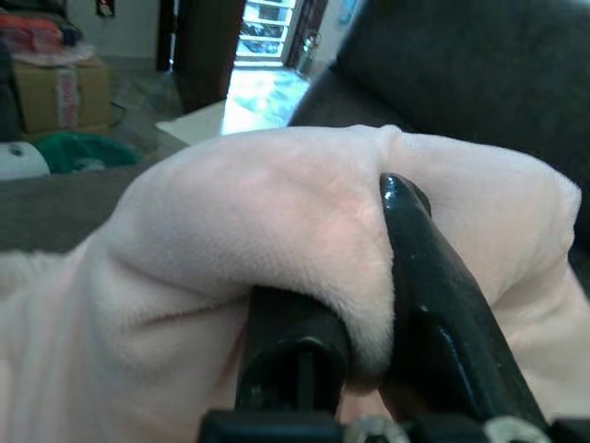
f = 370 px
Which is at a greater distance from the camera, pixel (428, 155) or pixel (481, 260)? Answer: Pixel (428, 155).
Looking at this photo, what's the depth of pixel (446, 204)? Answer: ~8.7 cm.
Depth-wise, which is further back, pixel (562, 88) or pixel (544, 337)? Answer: Pixel (562, 88).
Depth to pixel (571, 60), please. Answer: ~41.0 cm.
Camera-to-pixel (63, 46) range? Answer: ~103.5 cm.
